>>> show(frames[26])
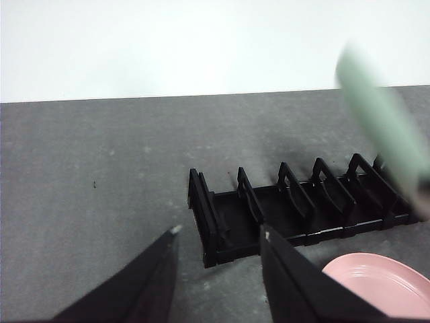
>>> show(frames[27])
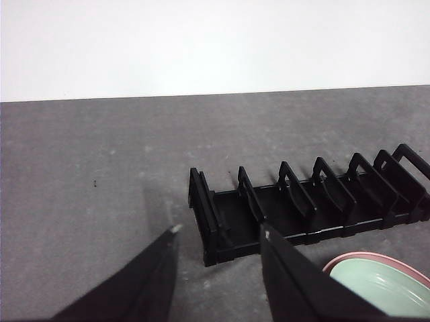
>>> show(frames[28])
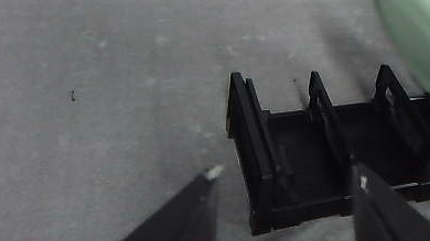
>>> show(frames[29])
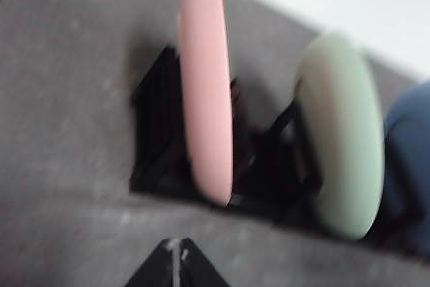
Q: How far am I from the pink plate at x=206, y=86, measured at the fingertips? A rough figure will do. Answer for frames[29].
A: Approximately 18 centimetres.
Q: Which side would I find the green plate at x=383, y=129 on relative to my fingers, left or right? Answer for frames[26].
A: Right for the green plate at x=383, y=129.
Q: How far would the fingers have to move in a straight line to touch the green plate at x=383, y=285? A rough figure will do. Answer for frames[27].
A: Distance is 40 centimetres.
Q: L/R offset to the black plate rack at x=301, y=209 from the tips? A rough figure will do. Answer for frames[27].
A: Should be 13 centimetres to the right.
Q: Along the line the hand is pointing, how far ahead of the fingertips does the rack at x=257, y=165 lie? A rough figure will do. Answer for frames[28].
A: The rack at x=257, y=165: 23 centimetres.
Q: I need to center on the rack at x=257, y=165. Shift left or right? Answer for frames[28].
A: Going by the photo, left.
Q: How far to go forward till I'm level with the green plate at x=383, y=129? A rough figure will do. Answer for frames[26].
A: Roughly 17 centimetres ahead of the tips.
